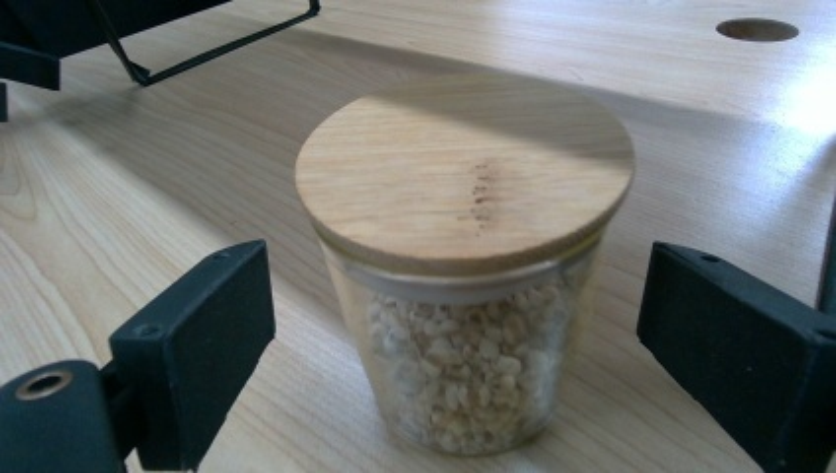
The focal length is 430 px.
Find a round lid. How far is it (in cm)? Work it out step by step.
Pixel: (466, 170)
Edges: (296, 175), (629, 175)
Apparent span = 629 - 296 = 333 px
Actual span: about 6.2 cm
Depth = focal length * actual span / apparent span = 430 * 6.2 / 333 = 8.0 cm
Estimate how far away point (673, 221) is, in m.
0.181
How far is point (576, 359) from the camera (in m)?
0.140
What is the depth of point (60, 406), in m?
0.054
